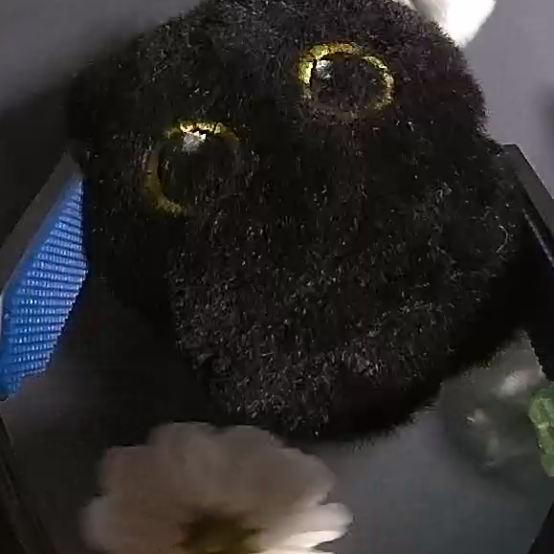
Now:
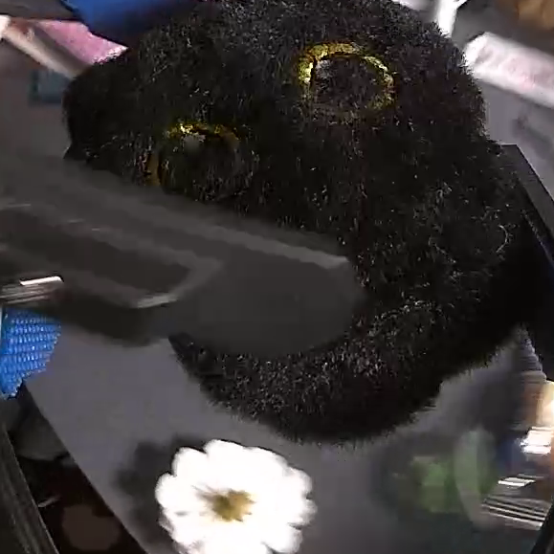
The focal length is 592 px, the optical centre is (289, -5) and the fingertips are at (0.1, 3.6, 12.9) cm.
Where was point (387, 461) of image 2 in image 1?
[453, 408]
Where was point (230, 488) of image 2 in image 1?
[200, 508]
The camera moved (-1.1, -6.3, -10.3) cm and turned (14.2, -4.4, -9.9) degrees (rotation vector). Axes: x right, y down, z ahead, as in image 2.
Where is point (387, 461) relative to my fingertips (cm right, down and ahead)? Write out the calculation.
Match in image 1: (453, 408)
Lens distortion: too large to triangulate
Estimated depth ≈ 19.3 cm
Right of the camera ≈ 4.2 cm
Down from the camera ≈ 20.1 cm
From the fingertips = (right, down, depth) - fingertips = (4.2, 20.1, 19.3) - (0.1, 3.6, 12.9) = (4.1, 16.5, 6.4) cm
Between the fingers? no
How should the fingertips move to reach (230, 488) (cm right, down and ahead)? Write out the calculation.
Match in image 1: (200, 508)
Lens distortion: too large to triangulate
Estimated depth ≈ 16.6 cm
Right of the camera ≈ -2.2 cm
Down from the camera ≈ 18.8 cm
From the fingertips = (right, down, depth) - fingertips = (-2.2, 18.8, 16.6) - (0.1, 3.6, 12.9) = (-2.3, 15.2, 3.7) cm
Between the fingers? no
